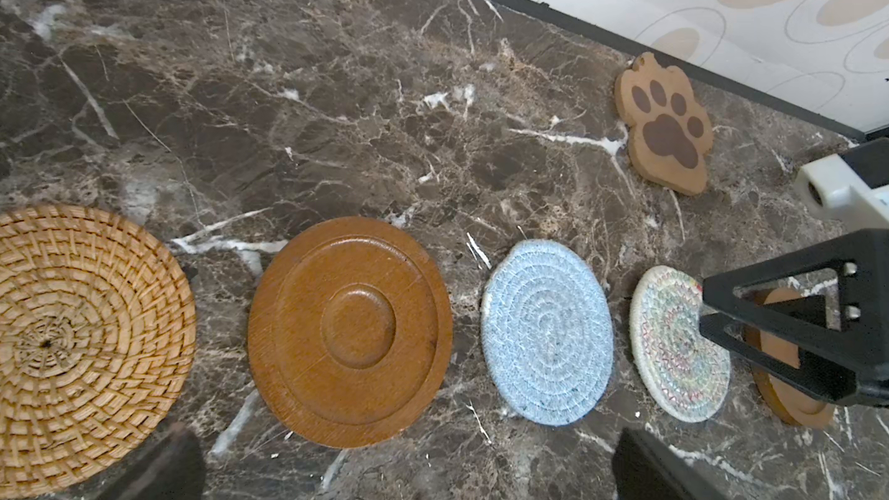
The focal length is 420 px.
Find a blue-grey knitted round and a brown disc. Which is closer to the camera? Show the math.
Blue-grey knitted round: at (546, 314), depth ≈ 27.3 cm
Brown disc: at (351, 319), depth ≈ 22.2 cm
Depths: 22.2 < 27.3
Closer: brown disc
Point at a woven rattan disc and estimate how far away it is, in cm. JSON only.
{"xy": [27, 361], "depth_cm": 16.8}
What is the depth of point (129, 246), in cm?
19.1
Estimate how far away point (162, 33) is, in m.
0.224
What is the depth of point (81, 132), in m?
0.199
